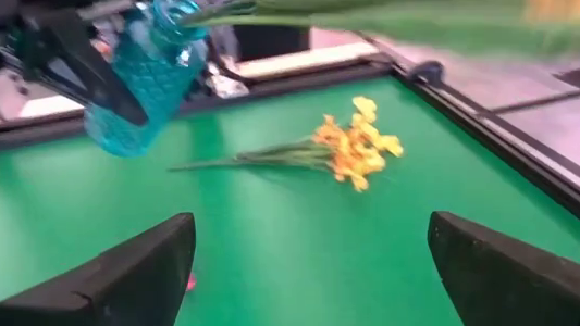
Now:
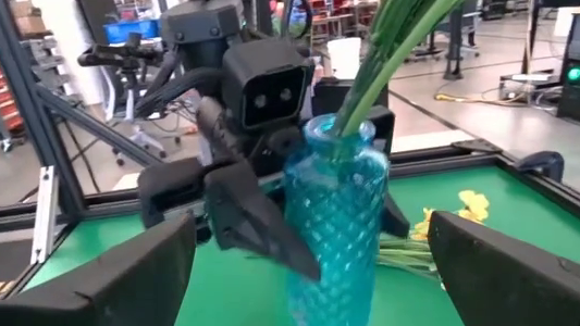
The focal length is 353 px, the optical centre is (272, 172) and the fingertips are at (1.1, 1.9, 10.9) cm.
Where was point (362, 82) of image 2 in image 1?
[227, 9]
